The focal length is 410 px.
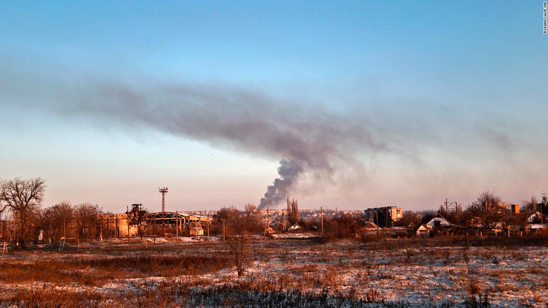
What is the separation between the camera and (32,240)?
240 ft

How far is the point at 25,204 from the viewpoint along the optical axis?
48.5 metres

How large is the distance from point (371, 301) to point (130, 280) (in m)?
10.6

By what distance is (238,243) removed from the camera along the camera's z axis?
22359 mm

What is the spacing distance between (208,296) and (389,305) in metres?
5.87

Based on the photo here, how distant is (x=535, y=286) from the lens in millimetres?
14703

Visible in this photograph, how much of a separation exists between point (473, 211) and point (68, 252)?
168 ft

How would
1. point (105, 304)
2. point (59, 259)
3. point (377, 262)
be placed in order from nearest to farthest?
point (105, 304) < point (377, 262) < point (59, 259)

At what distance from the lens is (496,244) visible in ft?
119

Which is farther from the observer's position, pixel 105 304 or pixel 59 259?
pixel 59 259

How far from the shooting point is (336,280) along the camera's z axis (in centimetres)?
1733

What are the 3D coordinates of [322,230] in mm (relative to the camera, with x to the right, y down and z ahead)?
(5719, 9126, 49125)

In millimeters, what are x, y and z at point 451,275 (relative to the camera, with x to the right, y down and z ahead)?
(7632, 5260, 17797)

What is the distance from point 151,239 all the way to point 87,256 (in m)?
30.4

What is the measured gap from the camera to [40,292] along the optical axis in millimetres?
13477

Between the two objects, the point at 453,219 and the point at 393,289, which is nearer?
the point at 393,289

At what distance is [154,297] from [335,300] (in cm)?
577

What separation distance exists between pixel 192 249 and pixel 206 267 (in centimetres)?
1904

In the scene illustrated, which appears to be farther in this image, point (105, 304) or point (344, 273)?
point (344, 273)

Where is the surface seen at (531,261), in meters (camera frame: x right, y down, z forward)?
(14.01, 5.87, 22.44)

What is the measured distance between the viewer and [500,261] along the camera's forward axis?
22.8 meters

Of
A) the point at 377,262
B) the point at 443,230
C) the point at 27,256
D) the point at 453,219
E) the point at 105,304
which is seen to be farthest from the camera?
the point at 453,219

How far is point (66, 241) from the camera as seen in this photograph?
200 ft
